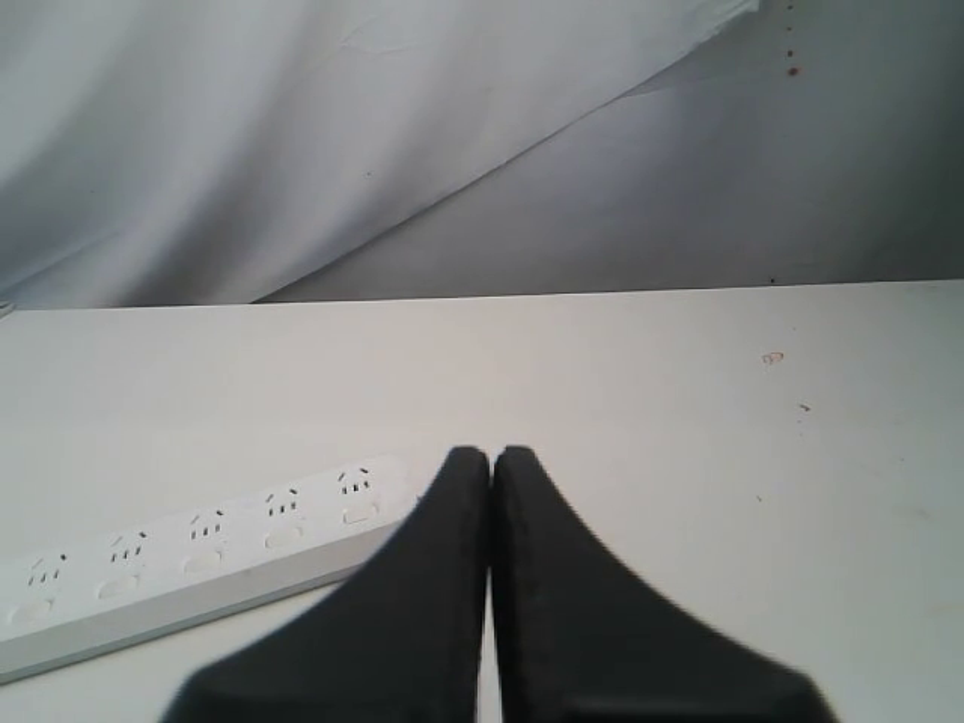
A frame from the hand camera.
Is the strip near [198, 550] left or right of the gripper, and by how much in cm?
15.2 left
How far vertically does the strip near [198, 550] sit from the gripper's forward line, in the gripper's own frame in cm?
18.0 down
Tell me how much farther the gripper must advance to line up with the strip near [198, 550]. Answer in cm. Just the number.
23.9
